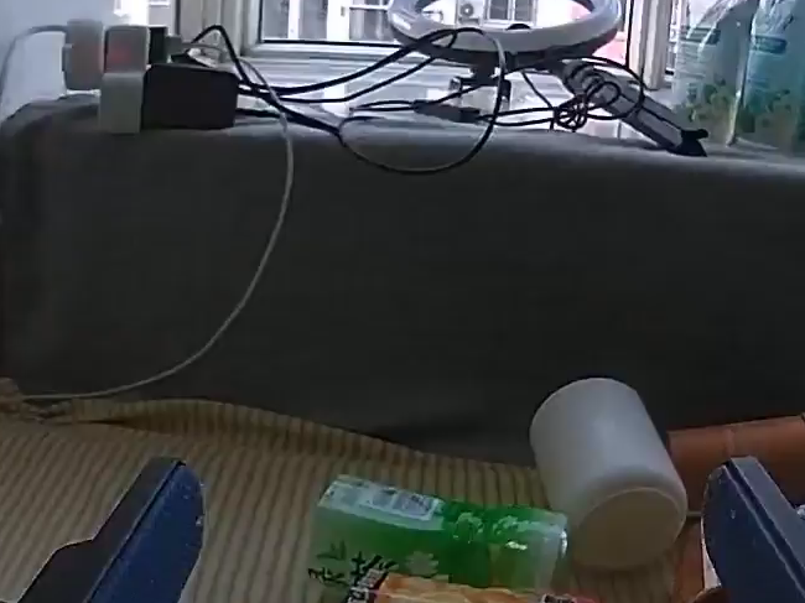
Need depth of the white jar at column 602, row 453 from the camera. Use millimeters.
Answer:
376 millimeters from the camera.
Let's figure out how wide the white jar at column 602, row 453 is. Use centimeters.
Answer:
6.6 centimeters or so.
